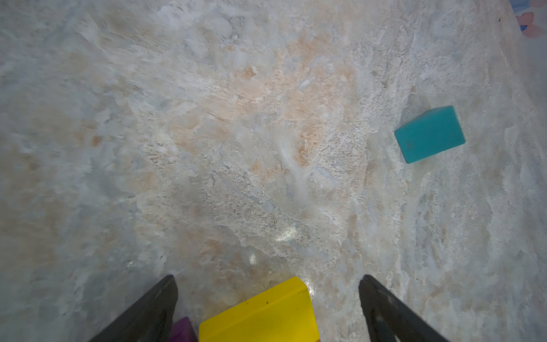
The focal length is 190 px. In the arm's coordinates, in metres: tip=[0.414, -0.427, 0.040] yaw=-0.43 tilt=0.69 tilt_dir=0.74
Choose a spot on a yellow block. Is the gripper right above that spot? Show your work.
Yellow block: at (274, 317)
Where the gripper would land: (258, 268)
Gap right in the image ≈ 0.005 m
Gap up in the image ≈ -0.020 m
Image right, in the arm's axes = (cos(yaw), sin(yaw)) = (cos(-0.43), sin(-0.43)) = (0.909, -0.417)
Image up, in the arm's axes = (-sin(yaw), cos(yaw)) = (0.417, 0.909)
Move = gap right * image right + gap up * image up = 0.005 * (0.909, -0.417) + (-0.020) * (0.417, 0.909) = (-0.004, -0.020) m
Goal = tip + move = (0.414, -0.427) + (-0.004, -0.020) = (0.410, -0.447) m
Length of the move = sqrt((-0.004)^2 + (-0.020)^2) = 0.02040 m
Lined up (within 0.02 m)? 0.02040 >= 0.02, so no
